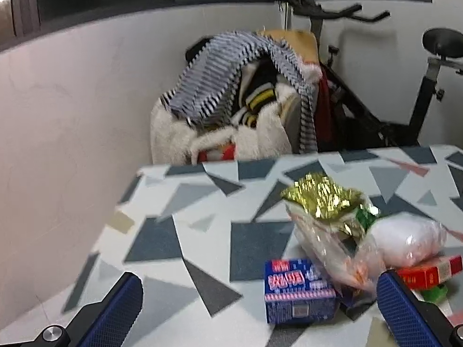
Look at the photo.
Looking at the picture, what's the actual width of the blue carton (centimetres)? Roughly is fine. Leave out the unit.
8
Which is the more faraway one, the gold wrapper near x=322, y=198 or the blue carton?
gold wrapper
